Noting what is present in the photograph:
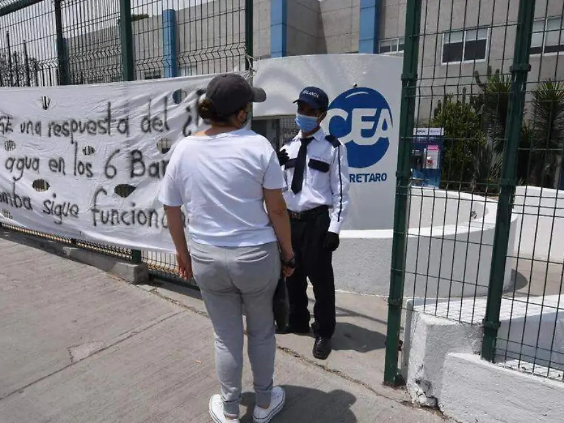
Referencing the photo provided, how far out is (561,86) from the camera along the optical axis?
8.66 ft

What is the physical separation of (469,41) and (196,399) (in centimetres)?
288

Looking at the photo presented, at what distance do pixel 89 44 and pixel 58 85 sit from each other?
0.57 m

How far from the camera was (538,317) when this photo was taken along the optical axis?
2.79m

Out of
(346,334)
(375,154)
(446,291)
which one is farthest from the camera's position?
(375,154)

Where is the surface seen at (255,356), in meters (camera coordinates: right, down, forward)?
(-0.14, 0.76, 2.45)

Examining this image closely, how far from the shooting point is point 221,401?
2.65 meters

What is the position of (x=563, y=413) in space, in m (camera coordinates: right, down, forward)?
(1.42, 1.02, 2.48)

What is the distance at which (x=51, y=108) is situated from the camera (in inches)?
193

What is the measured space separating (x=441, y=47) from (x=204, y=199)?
1752mm

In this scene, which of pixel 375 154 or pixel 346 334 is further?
pixel 375 154

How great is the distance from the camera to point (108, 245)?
4.74m

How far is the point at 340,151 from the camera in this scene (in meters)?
3.33

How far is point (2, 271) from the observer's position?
492cm

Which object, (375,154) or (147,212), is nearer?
(147,212)

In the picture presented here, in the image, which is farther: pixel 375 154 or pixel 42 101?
pixel 375 154

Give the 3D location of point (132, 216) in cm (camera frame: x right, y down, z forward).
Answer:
(-146, 5, 447)

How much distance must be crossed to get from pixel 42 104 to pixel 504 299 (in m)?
4.79

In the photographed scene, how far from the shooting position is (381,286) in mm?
4828

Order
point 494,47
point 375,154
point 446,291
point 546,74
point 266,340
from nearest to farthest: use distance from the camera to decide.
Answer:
point 266,340 → point 546,74 → point 446,291 → point 375,154 → point 494,47

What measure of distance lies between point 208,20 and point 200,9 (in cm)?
61

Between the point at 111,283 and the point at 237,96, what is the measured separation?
3.14 m

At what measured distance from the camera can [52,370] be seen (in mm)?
3118
